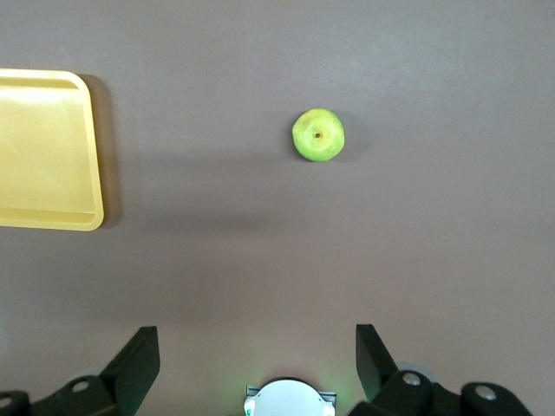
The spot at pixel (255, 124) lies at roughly 0.54 m from the camera.
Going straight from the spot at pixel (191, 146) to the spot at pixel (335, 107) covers 0.24 m.
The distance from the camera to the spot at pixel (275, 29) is 0.50 m.
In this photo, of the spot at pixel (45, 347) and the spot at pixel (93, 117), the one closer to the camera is the spot at pixel (93, 117).
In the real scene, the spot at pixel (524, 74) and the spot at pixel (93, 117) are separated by 0.67 m, point to point.
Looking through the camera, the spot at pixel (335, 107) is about 0.52 m away.
